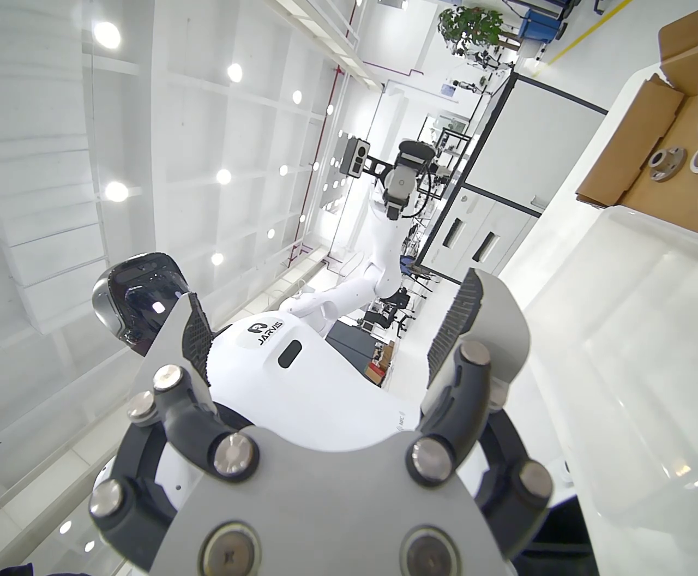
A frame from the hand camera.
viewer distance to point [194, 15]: 3.193 m
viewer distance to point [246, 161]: 5.050 m
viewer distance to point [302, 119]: 5.749 m
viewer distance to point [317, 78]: 5.642 m
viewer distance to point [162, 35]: 3.000 m
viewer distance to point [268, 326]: 0.492 m
